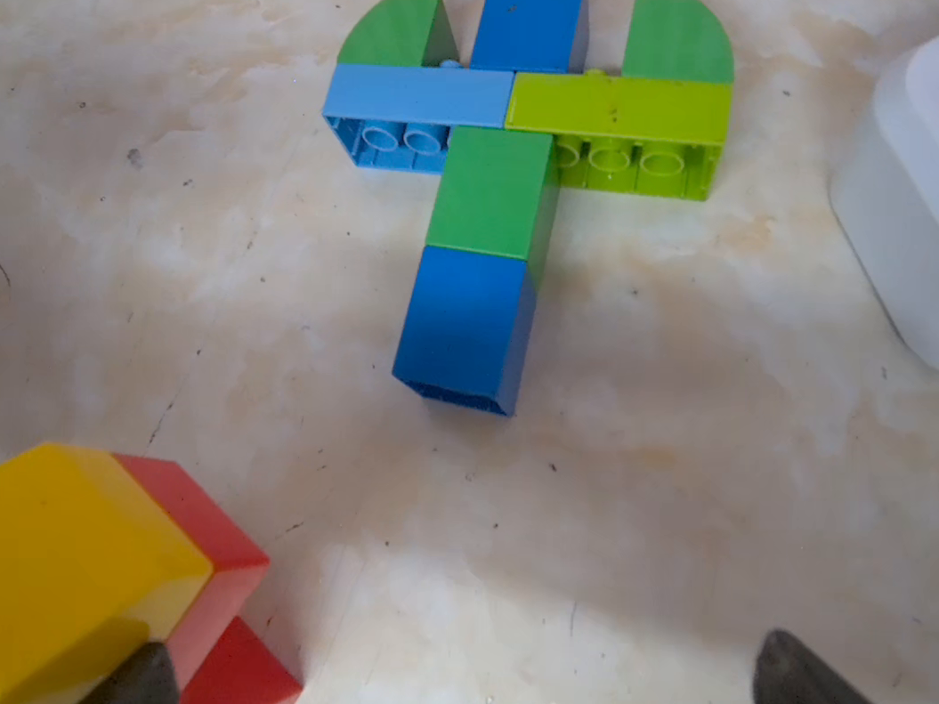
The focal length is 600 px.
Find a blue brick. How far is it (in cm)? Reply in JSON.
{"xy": [531, 37], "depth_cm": 19.0}
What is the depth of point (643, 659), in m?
0.165
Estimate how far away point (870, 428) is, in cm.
16.8
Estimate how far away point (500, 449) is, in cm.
18.9
